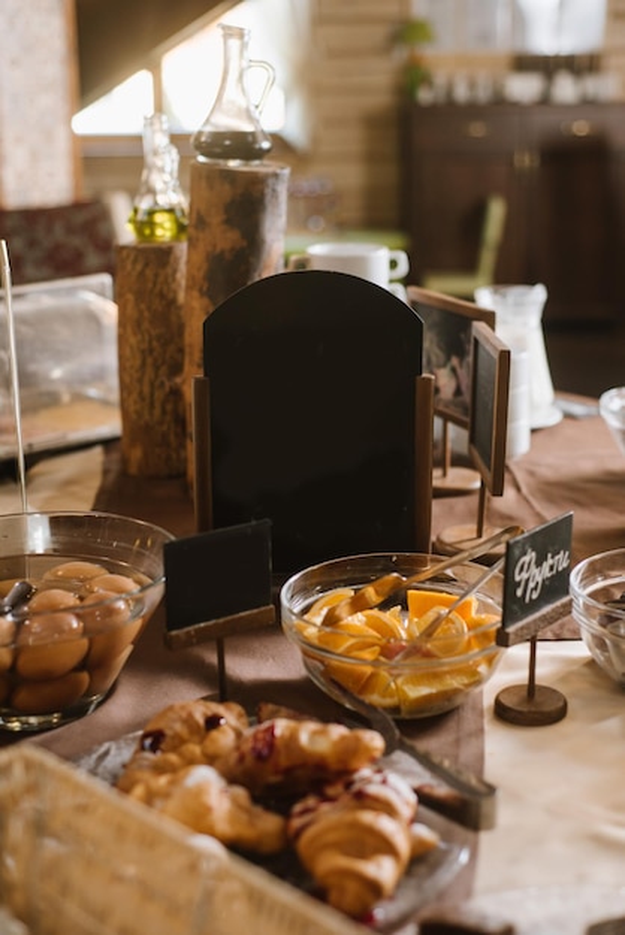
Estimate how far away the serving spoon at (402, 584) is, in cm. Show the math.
Opposite edges: (322, 622), (516, 525)
Actual size across the view ≈ 20.6 cm
Size in pixels = sqrt((516 - 322)^2 + (622 - 525)^2) = 217 px
Focal length ≈ 1130 px
Distance = focal length * actual size / size in pixels = 1130 * 20.6 / 217 = 107.3 cm
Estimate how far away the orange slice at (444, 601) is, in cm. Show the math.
Opposite edges: (407, 604), (476, 604)
Actual size across the view ≈ 6.4 cm
Size in pixels = 476 - 407 = 69 px
Distance = focal length * actual size / size in pixels = 1130 * 6.4 / 69 = 104.8 cm
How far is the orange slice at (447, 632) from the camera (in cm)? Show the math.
Opposite edges: (457, 611), (421, 656)
Actual size across the view ≈ 4.9 cm
Size in pixels = sqrt((457 - 421)^2 + (656 - 611)^2) = 58 px
Distance = focal length * actual size / size in pixels = 1130 * 4.9 / 58 = 95.5 cm
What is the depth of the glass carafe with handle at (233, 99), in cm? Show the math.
Opposite edges: (245, 29), (213, 160)
Actual size across the view ≈ 18.4 cm
Size in pixels = sqrt((245 - 213)^2 + (160 - 29)^2) = 135 px
Distance = focal length * actual size / size in pixels = 1130 * 18.4 / 135 = 154.0 cm
